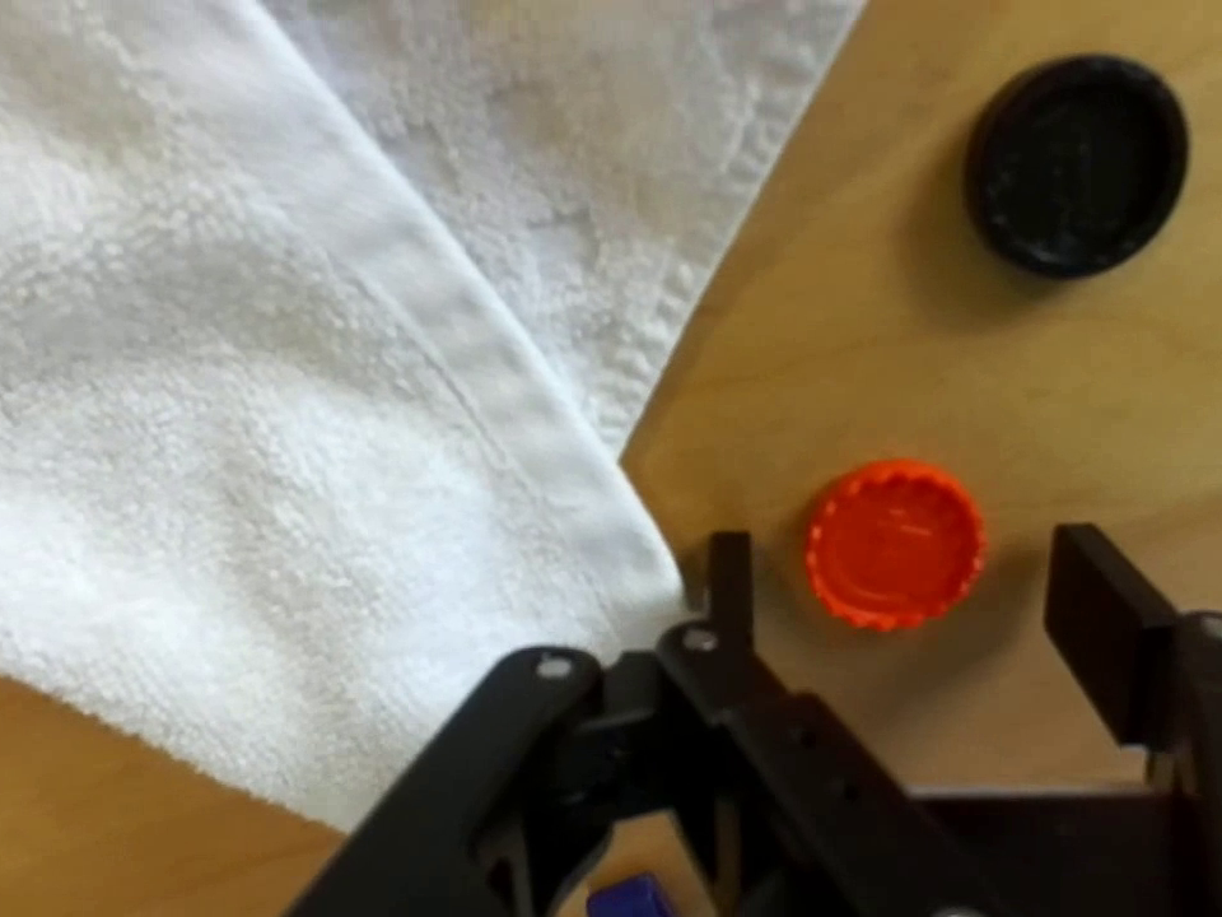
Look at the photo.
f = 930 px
Q1. To pick up the black disc at pixel x=1078, y=167, how wide is it across? Measure in centimeters. Round it. Write numbers in words.
A1. Three centimetres.

Q2. As seen in the photo, which lies farther from the camera: the white cloth at pixel x=303, y=320 or the orange disc at pixel x=895, y=547?
A2. The orange disc.

Q3. How far away does the black disc at pixel x=1078, y=167 sit from the point where this was shot? Measure in centimeters. Round it. Write numbers in words.
A3. Thirteen centimetres.

